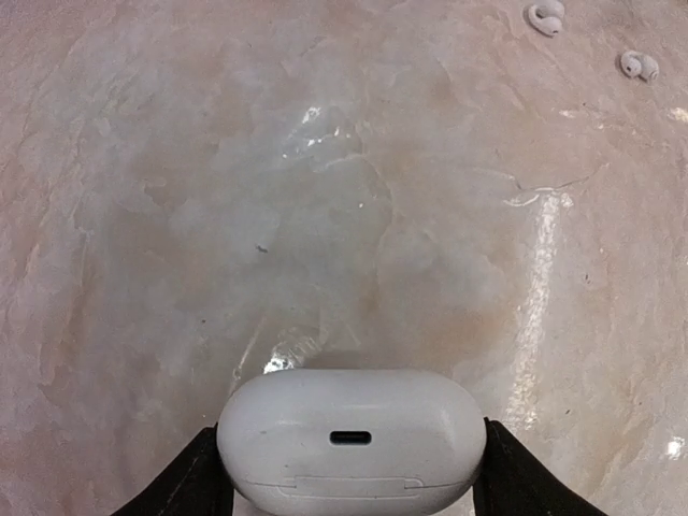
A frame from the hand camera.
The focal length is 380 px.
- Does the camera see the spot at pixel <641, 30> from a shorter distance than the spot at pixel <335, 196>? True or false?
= False
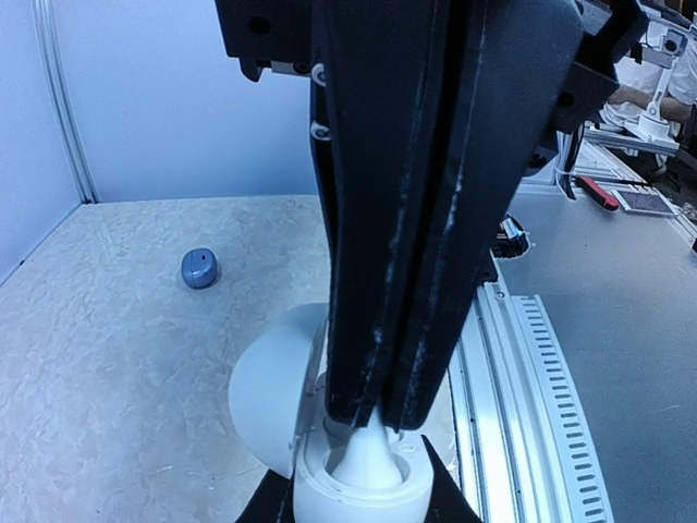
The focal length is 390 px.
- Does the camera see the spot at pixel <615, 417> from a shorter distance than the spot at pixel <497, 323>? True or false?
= True
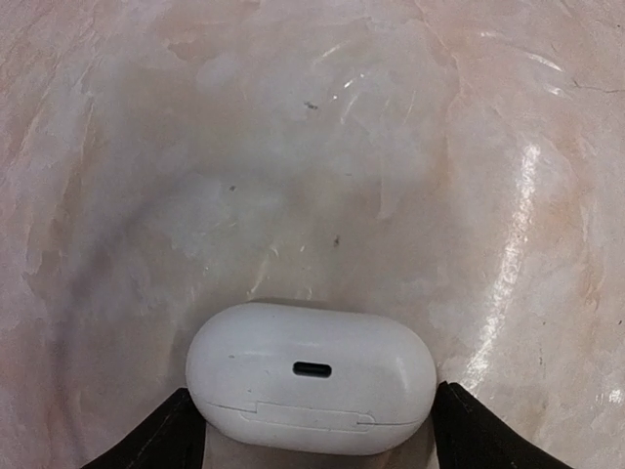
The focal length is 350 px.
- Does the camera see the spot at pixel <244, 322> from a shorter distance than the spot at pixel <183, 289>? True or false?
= True
